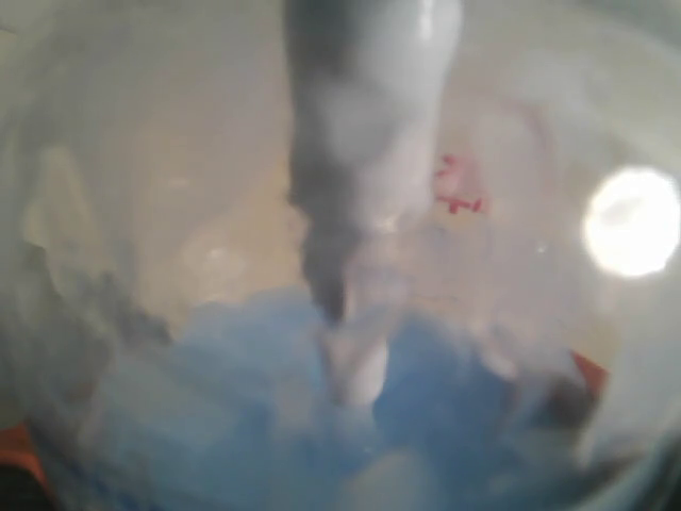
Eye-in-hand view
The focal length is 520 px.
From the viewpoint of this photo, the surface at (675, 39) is 13 inches away.
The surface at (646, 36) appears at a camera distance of 13 inches.
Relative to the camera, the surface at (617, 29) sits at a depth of 13 inches.
